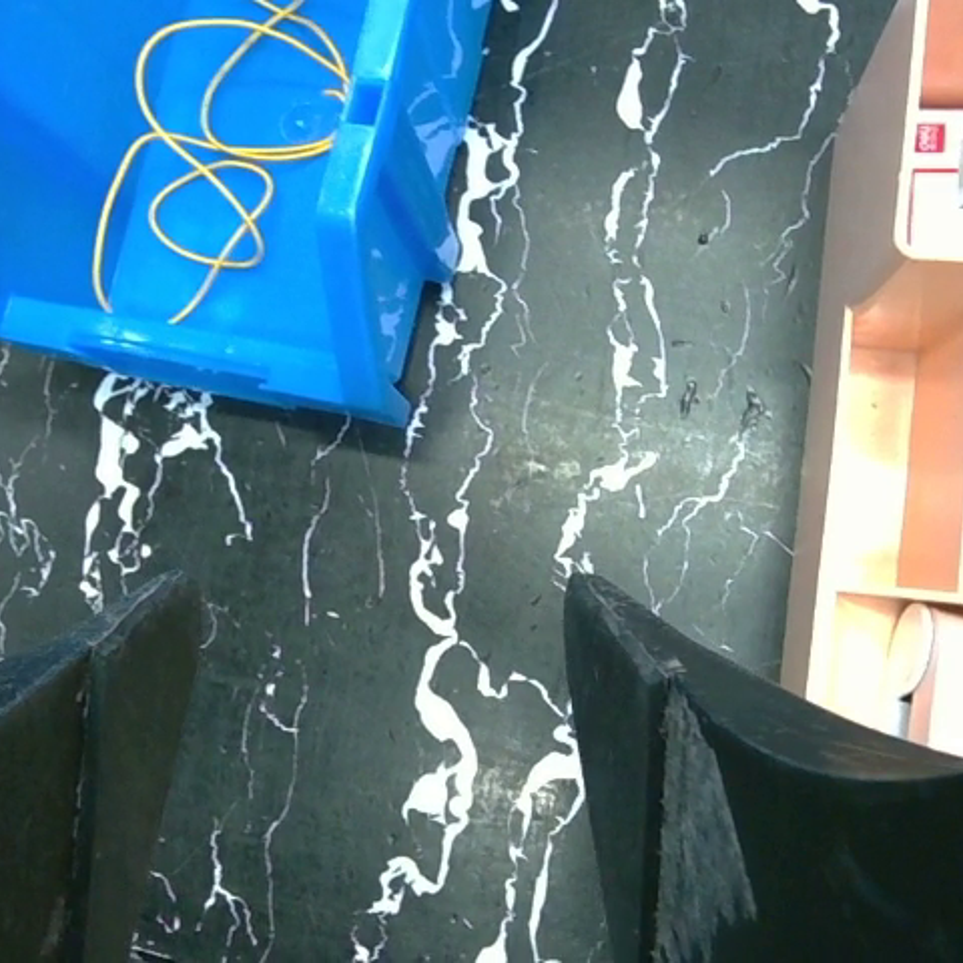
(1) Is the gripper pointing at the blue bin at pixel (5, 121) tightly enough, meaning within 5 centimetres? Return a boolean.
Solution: False
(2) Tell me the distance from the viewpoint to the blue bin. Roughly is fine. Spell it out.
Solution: Twenty-eight centimetres.
